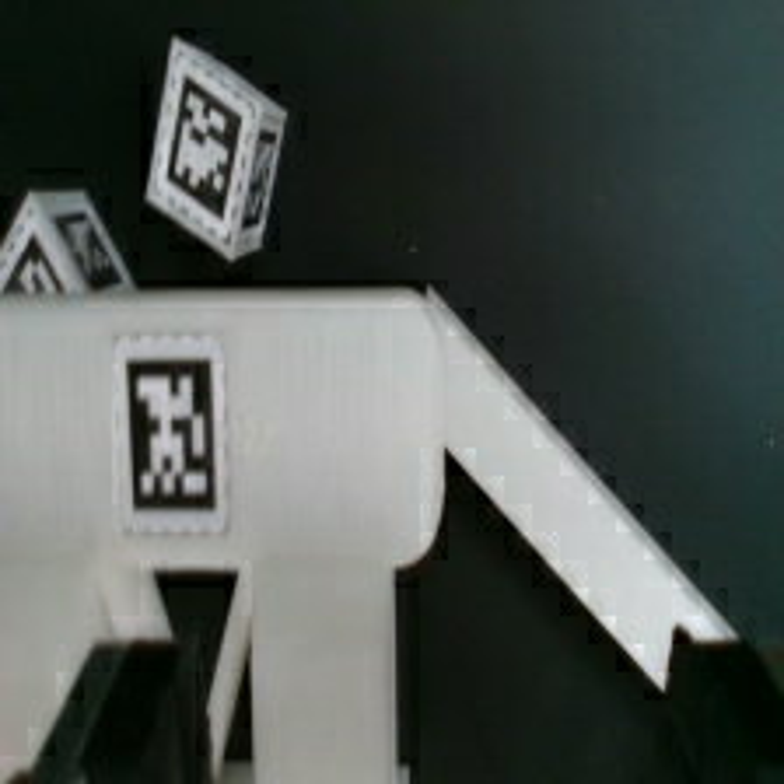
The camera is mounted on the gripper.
breadth of the black-and-white square tag at pixel column 169, row 393 (mm) = 23
the black-and-white square tag at pixel column 169, row 393 z-depth (mm) = 122
